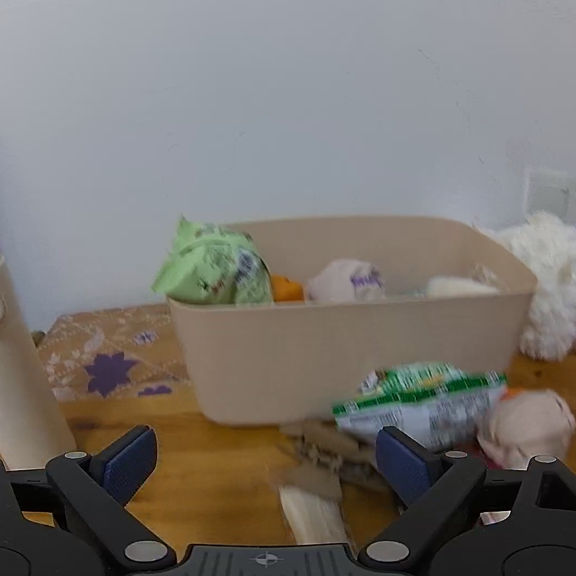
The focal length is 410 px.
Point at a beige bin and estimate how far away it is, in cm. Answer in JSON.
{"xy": [351, 359], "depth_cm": 27.4}
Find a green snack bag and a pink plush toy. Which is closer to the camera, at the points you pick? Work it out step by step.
Green snack bag: pixel (213, 266), depth ≈ 28.2 cm
Pink plush toy: pixel (526, 425), depth ≈ 21.8 cm
Depths: 21.8 < 28.2
Closer: pink plush toy
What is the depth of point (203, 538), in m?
0.24
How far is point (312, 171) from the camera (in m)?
0.47
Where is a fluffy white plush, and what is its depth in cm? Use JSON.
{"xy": [548, 283], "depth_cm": 33.3}
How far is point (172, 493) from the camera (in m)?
0.27
